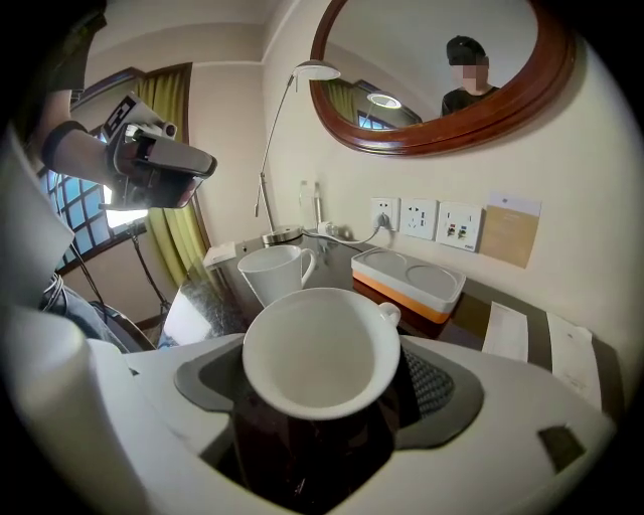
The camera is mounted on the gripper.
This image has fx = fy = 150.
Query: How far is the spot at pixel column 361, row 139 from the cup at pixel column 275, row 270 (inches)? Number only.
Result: 16.2
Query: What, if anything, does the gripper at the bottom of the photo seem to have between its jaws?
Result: It seems to have a wide white cup with a handle between its jaws.
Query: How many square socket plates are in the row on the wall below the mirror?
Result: Three
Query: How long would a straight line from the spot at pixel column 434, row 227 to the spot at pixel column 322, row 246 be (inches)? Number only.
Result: 12.6
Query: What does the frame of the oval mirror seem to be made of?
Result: Polished reddish-brown wood
